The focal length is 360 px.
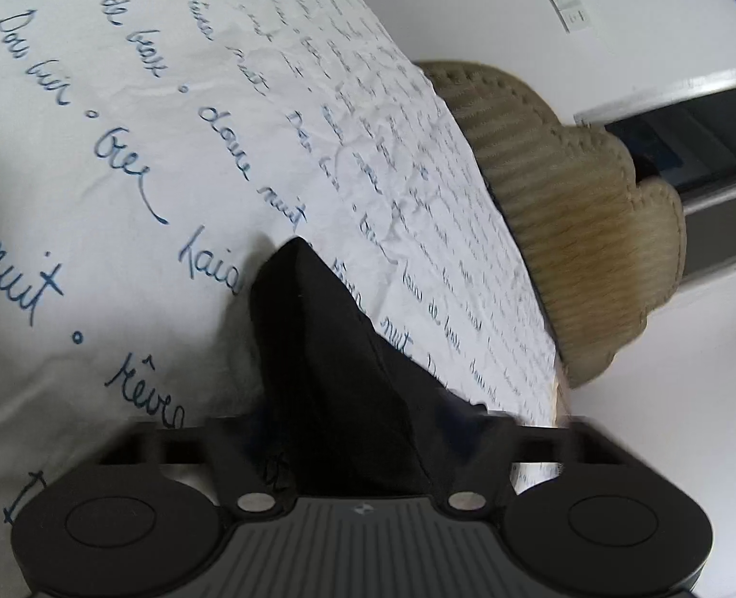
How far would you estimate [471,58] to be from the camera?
2.811 ft

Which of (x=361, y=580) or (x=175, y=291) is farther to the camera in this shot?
(x=175, y=291)

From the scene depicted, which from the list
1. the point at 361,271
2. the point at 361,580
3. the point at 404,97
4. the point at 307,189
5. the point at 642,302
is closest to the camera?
the point at 361,580

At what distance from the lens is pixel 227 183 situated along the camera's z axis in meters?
0.17

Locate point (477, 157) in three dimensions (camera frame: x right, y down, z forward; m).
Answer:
(0.351, -0.456, 1.063)

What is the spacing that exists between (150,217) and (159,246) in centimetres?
1.3

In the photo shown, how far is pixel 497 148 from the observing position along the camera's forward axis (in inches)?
40.45

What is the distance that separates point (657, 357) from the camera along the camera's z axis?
5.823 ft

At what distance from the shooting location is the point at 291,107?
23.2cm

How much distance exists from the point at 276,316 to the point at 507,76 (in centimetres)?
106.6

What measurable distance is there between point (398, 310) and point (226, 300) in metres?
0.15

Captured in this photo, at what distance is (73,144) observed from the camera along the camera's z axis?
96 mm

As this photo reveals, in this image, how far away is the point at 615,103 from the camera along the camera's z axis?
2.780 feet

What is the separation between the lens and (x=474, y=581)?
39mm

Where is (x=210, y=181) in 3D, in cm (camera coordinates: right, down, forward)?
(-7.6, -5.7, 15.7)

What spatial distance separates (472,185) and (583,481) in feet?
2.17

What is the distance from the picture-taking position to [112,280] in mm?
106

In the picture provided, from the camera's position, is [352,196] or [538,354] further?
[538,354]

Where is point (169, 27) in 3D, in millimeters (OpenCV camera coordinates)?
(-116, -162, 143)

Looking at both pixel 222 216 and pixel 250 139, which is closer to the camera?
pixel 222 216

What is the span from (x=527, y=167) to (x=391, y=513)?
48.04 inches

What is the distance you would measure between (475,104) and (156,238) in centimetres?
106.0

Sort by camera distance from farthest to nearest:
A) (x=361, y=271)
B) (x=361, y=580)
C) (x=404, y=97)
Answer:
(x=404, y=97), (x=361, y=271), (x=361, y=580)
